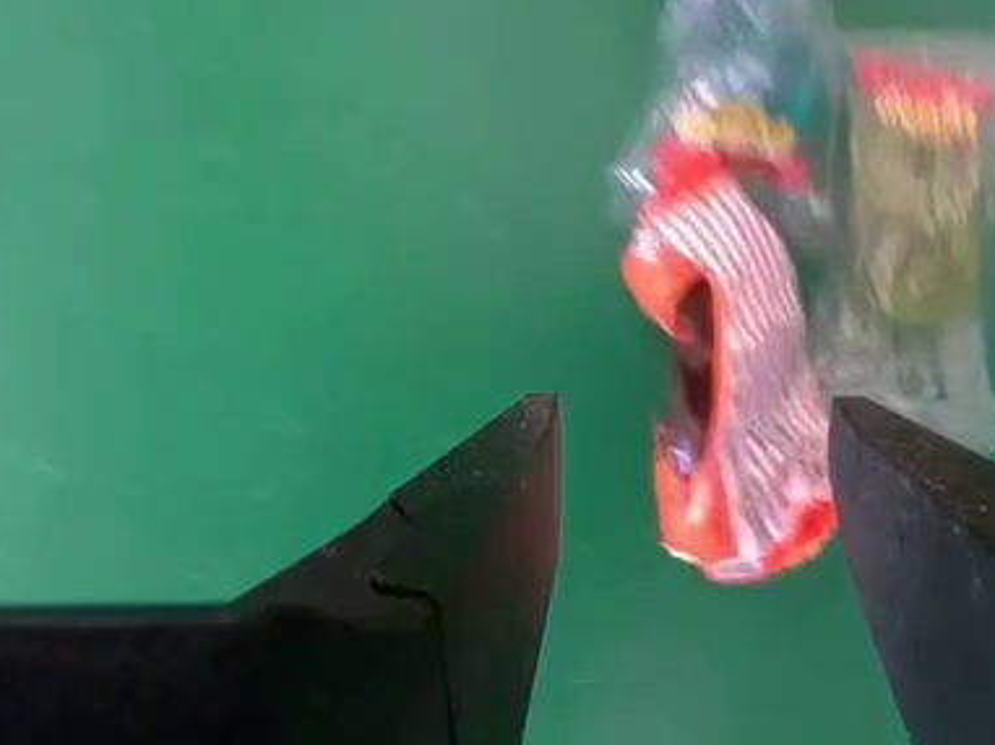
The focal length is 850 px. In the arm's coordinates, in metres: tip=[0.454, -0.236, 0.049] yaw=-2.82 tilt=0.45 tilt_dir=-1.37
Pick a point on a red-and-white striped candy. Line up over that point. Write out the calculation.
Red-and-white striped candy: at (725, 386)
Spot straight below the gripper: (678, 420)
Error right in the image ≈ 0.006 m
Error up in the image ≈ 0.006 m
Image right, in the arm's axes = (cos(yaw), sin(yaw)) = (cos(-2.82), sin(-2.82)) = (-0.949, -0.316)
Image up, in the arm's axes = (-sin(yaw), cos(yaw)) = (0.316, -0.949)
Move = error right · image right + error up · image up = 0.006 · (-0.949, -0.316) + 0.006 · (0.316, -0.949) = (-0.004, -0.008) m
New position = tip + move = (0.454, -0.236) + (-0.004, -0.008) = (0.450, -0.244) m
Distance to move = √((-0.004)² + (-0.008)²) = 0.009 m
Lined up before the move (within 0.02 m)? 0.009 < 0.02, so yes
